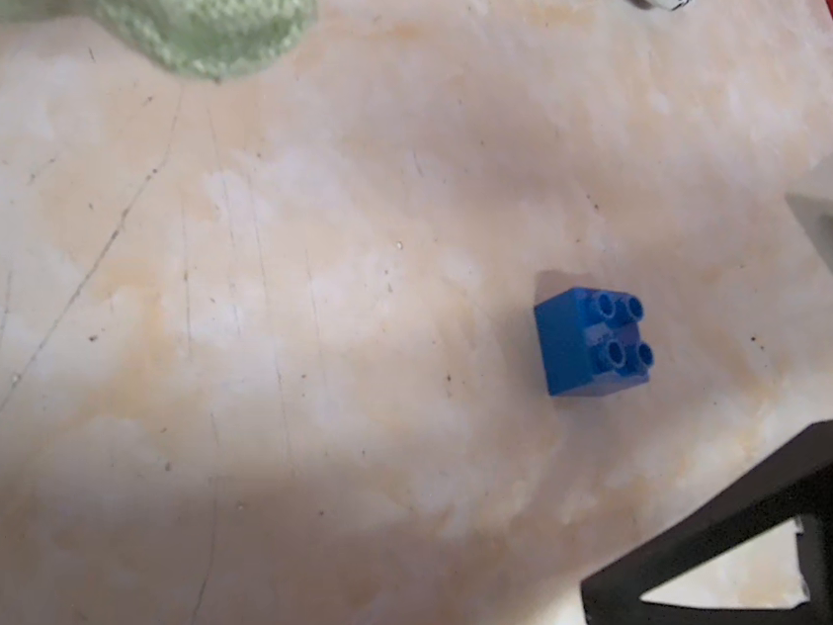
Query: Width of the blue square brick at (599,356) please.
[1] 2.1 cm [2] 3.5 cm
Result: [2] 3.5 cm
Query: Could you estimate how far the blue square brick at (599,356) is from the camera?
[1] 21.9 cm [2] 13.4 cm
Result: [1] 21.9 cm
